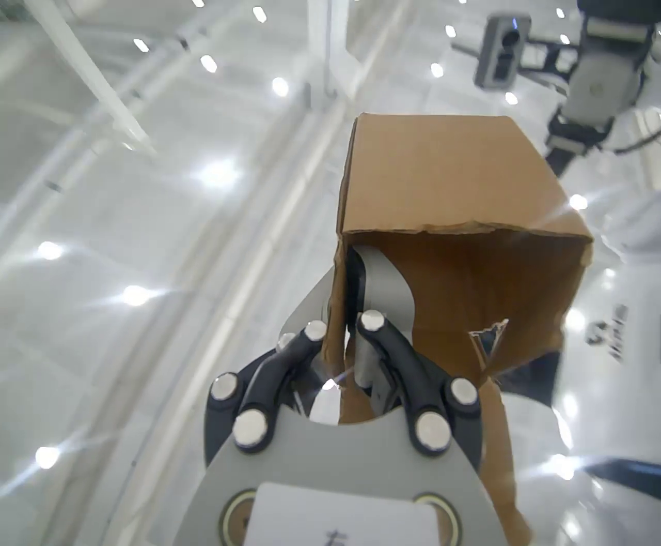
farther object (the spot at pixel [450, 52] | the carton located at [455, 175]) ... the spot at pixel [450, 52]
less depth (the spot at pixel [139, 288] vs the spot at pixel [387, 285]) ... the spot at pixel [387, 285]
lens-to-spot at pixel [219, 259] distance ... 4.07 m
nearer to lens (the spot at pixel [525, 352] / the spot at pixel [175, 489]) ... the spot at pixel [525, 352]
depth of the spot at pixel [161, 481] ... 3.27 m
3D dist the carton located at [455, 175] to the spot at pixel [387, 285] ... 0.05 m
